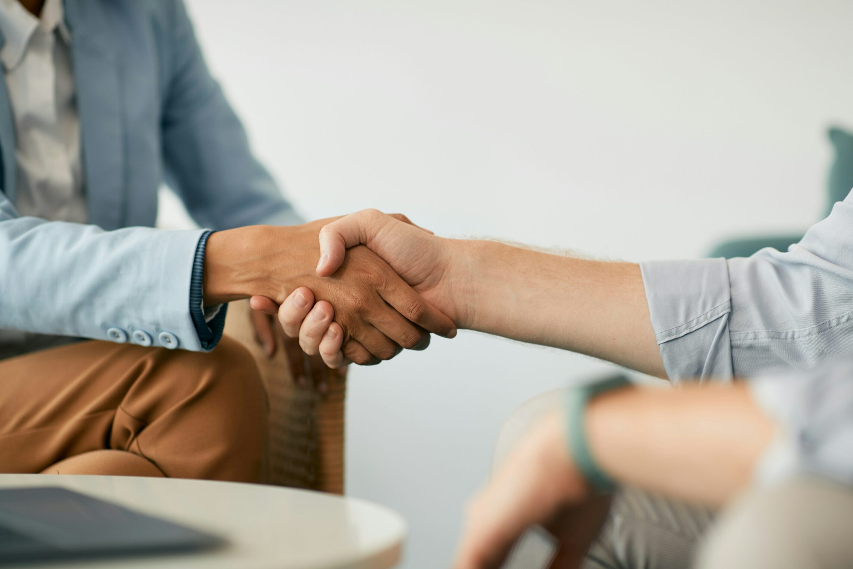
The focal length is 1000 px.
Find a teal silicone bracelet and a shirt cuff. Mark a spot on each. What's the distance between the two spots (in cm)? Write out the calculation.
Teal silicone bracelet: pixel (579, 429), depth ≈ 61.1 cm
Shirt cuff: pixel (690, 316), depth ≈ 102.0 cm
Difference across the image ≈ 17.1 cm
Depth difference = 102.0 - 61.1 = 40.9 cm
Straight-line distance = √(difference across the image² + depth difference²) = √(17.1² + 40.9²) = 44.3 cm
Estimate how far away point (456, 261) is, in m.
1.160
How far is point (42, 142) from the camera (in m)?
1.217
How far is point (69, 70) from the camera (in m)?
1.256
